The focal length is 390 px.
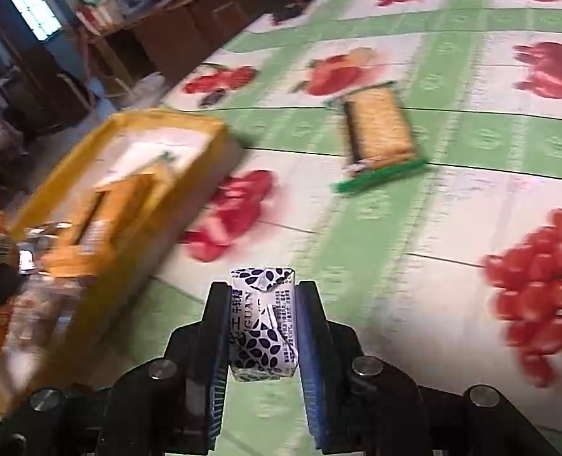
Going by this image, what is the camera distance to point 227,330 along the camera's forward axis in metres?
0.10

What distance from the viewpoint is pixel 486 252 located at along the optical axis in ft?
0.59

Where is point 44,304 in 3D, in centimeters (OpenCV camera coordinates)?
(-15.7, 5.5, 22.4)

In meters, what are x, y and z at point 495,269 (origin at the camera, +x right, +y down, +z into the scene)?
(0.105, 0.022, 0.171)

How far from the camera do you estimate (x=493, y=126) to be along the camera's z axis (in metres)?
0.23

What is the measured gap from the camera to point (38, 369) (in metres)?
0.21

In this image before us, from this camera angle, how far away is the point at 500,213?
18.9 centimetres

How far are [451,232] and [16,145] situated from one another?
11.862 ft

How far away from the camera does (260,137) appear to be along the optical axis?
334 millimetres

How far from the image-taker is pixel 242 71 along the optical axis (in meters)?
0.44

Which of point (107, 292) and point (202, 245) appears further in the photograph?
point (202, 245)

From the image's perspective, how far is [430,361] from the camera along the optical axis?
0.523 feet

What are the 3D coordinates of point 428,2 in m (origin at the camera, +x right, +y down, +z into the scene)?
(0.182, -0.264, 0.388)

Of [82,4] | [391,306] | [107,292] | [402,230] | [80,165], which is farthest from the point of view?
[82,4]

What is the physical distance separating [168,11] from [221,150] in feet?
4.44

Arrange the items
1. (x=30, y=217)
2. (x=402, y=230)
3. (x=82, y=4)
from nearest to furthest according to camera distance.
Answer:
(x=402, y=230) → (x=30, y=217) → (x=82, y=4)

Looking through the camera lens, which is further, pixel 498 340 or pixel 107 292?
pixel 107 292

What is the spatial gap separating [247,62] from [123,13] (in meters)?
1.55

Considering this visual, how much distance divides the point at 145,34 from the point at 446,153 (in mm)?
1661

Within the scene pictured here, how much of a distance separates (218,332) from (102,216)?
0.737 feet

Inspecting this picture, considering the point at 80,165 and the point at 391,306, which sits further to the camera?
the point at 80,165

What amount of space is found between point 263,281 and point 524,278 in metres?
0.13

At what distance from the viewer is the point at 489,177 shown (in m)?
0.21
